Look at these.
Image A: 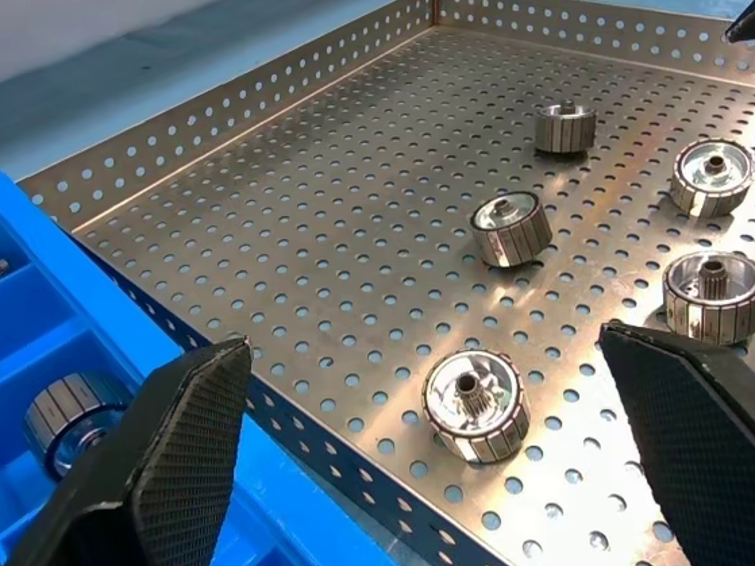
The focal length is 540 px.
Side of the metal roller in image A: right.
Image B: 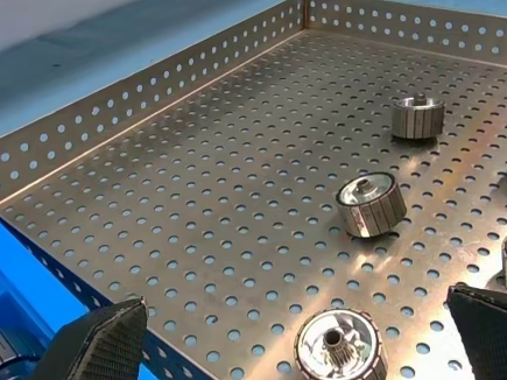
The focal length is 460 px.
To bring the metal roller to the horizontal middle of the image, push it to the left.
